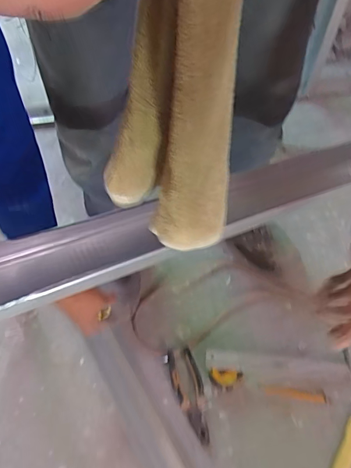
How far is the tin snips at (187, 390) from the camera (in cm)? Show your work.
Edge pixels: (175, 348), (208, 446)
Actual size ≈ 21.6 cm
Size in pixels = √((208 - 175)² + (446 - 348)²) = 103 px
Focal length ≈ 390 px
Depth = focal length · actual size / size in pixels = 390 · 21.6 / 103 = 81.8 cm
